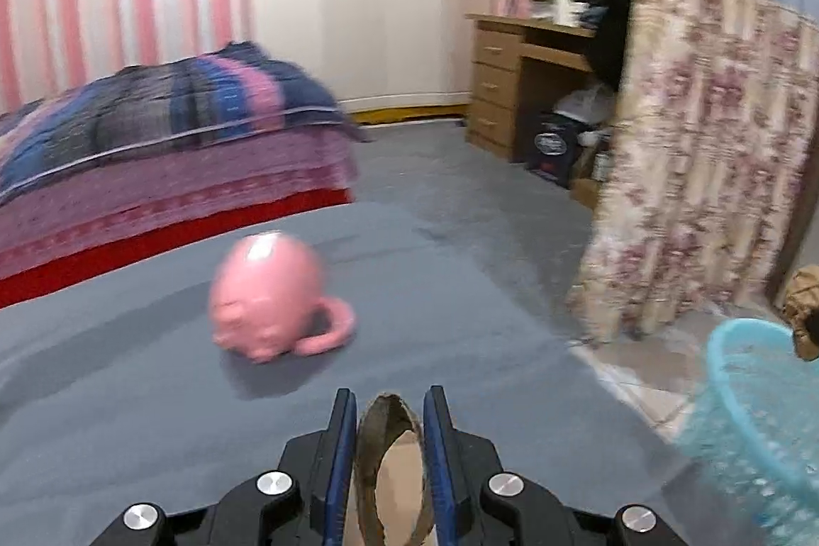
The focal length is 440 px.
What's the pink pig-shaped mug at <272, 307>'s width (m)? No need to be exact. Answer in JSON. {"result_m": 0.09}
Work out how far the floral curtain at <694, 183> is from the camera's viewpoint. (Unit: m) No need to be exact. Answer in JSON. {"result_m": 0.76}
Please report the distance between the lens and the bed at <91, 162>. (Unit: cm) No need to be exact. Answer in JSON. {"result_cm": 90}
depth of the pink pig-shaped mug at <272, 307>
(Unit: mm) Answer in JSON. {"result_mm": 292}
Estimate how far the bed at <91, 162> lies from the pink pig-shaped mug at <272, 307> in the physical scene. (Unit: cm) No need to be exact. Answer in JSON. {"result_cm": 98}
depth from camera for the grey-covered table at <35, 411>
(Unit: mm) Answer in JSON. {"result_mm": 254}
